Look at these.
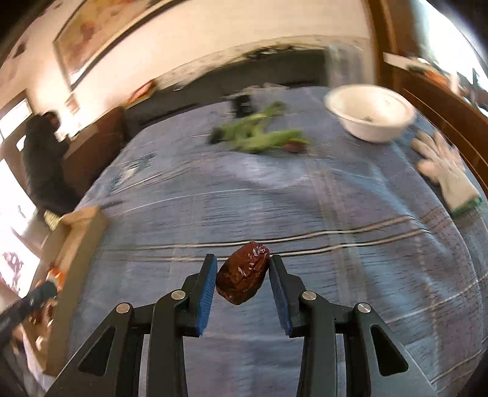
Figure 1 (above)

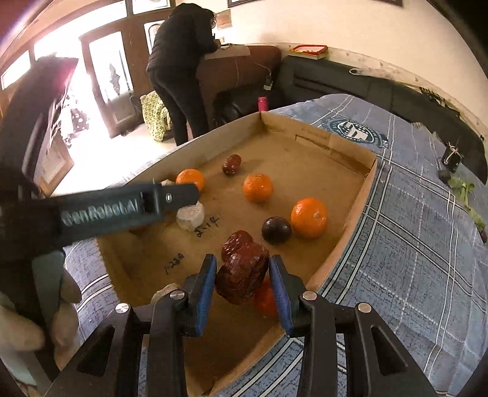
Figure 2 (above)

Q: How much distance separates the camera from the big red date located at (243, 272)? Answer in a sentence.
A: Seen from the camera, the big red date located at (243, 272) lies at a depth of 10.6 centimetres.
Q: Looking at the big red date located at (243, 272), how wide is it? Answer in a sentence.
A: To grasp the big red date located at (243, 272), the gripper must open about 2.6 centimetres.
